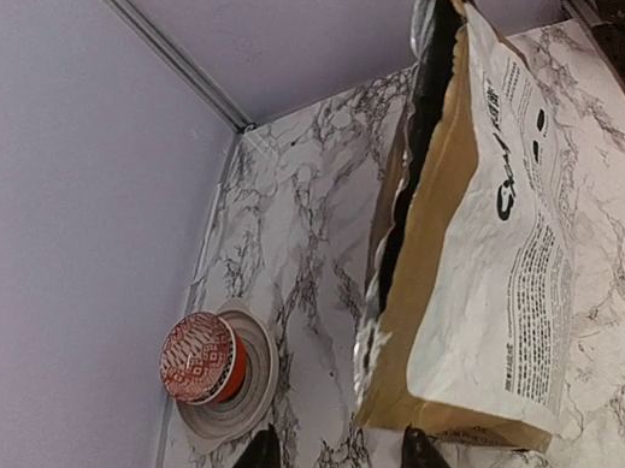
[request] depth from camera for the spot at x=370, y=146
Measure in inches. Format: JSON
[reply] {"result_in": 24.2}
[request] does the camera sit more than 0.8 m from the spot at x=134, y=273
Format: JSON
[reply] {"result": false}
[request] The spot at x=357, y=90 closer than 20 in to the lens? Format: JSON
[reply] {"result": false}
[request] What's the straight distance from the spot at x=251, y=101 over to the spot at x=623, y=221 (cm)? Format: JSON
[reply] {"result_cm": 75.6}
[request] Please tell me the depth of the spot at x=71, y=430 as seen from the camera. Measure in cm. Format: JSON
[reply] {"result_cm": 45.6}
